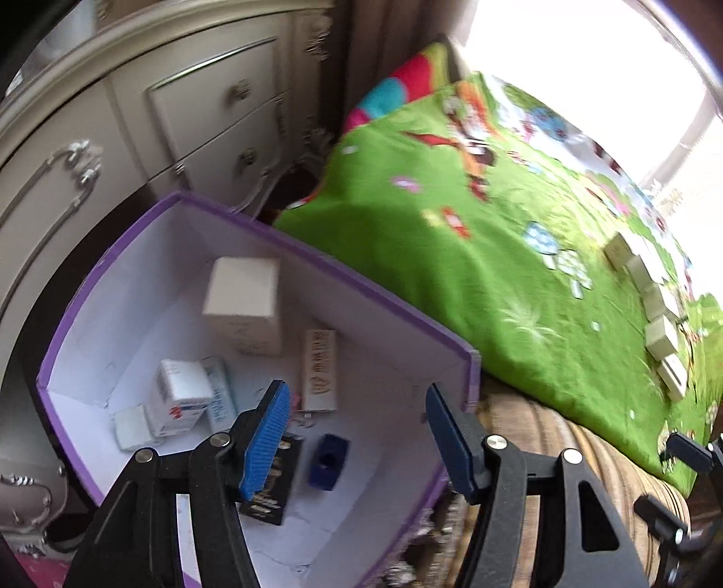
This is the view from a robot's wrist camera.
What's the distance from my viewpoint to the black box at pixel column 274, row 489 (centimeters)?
18.6 centimeters
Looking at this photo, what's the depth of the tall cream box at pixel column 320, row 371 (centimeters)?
25.4 centimeters
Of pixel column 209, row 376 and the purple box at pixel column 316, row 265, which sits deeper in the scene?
pixel column 209, row 376
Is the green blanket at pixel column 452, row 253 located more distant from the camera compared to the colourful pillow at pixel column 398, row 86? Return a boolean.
false
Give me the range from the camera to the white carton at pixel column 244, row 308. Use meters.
0.186 meters
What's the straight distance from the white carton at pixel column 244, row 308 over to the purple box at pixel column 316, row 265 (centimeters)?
6.0 centimeters
